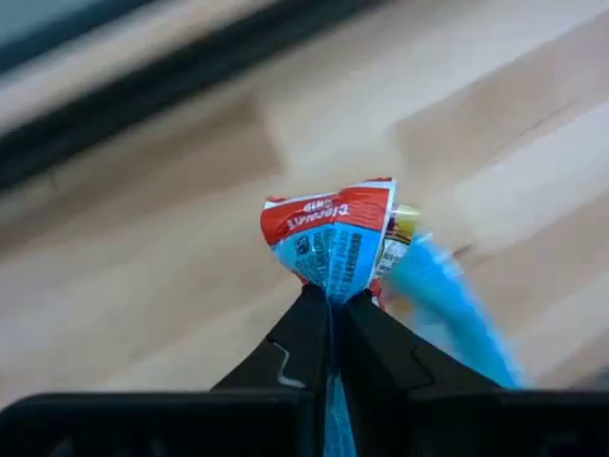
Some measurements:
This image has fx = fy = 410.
What depth does the camera see the spot at (272, 192) at (centimetres)?
roughly 19.7 centimetres

What depth does the camera see the spot at (261, 188) at (centimetres)?
roughly 19.7 centimetres

What depth does the camera see the spot at (145, 127) at (centimetres)?
roughly 18.5 centimetres

What depth does the camera see the spot at (55, 121) at (centimetres)?
roughly 16.9 centimetres

What depth does the camera see the spot at (603, 207) at (centimetres)?
roughly 22.9 centimetres

What depth does the camera see the spot at (151, 226) at (centimetres)?
roughly 18.9 centimetres

Camera-to-spot at (605, 81) range (centimetres)?
roughly 22.4 centimetres

